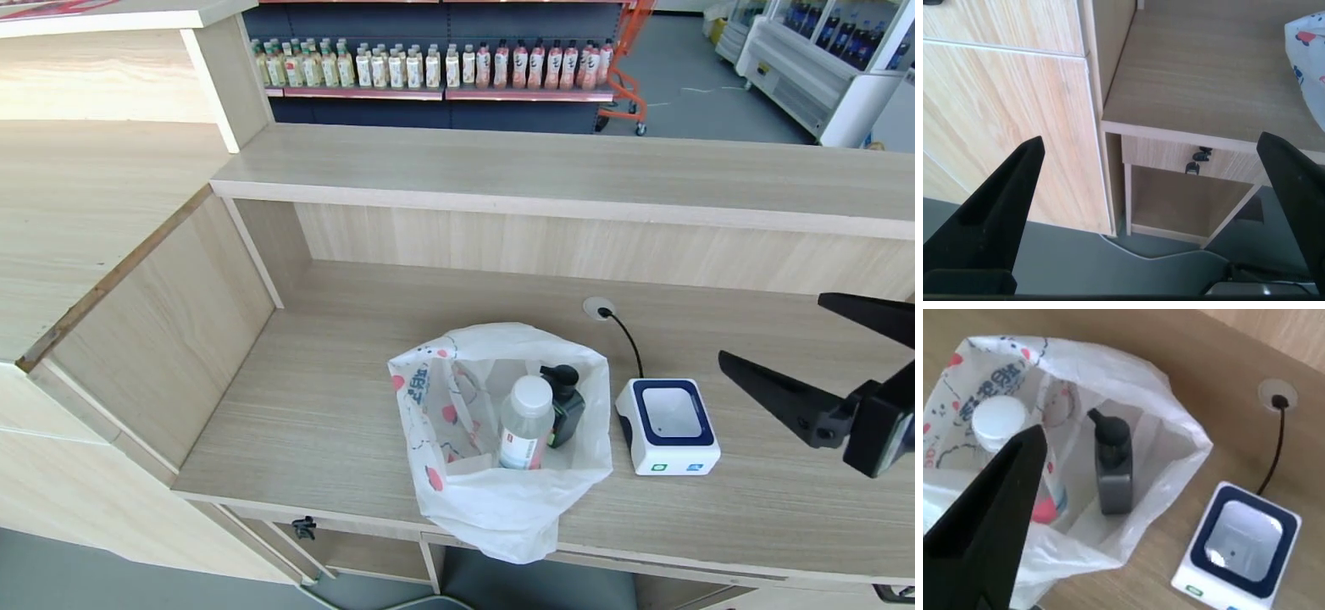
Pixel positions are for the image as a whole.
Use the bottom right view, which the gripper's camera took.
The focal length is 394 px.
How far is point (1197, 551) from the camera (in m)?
0.369
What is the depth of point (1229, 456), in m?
0.497
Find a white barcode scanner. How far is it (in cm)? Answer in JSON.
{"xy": [1238, 553], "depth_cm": 37.1}
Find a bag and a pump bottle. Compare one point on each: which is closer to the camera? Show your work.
Bag: at (1157, 490), depth ≈ 39.8 cm
Pump bottle: at (1111, 469), depth ≈ 36.0 cm
Depths: 36.0 < 39.8
Closer to the camera: pump bottle
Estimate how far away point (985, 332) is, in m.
0.557
